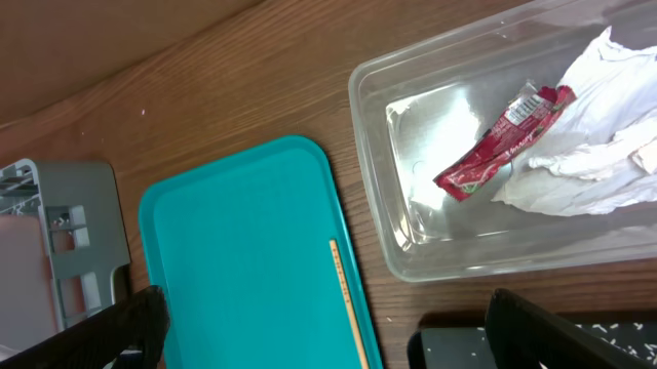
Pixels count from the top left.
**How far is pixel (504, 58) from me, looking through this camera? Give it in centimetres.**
Depth: 33.0 centimetres.

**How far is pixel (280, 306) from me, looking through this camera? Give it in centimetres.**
Depth: 41.6 centimetres.

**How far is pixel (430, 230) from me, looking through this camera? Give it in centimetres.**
Depth: 35.8 centimetres.

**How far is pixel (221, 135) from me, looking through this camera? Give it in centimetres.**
Depth: 45.3 centimetres.

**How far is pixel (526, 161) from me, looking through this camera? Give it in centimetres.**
Depth: 30.6 centimetres.

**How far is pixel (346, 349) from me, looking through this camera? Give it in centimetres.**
Depth: 38.5 centimetres.

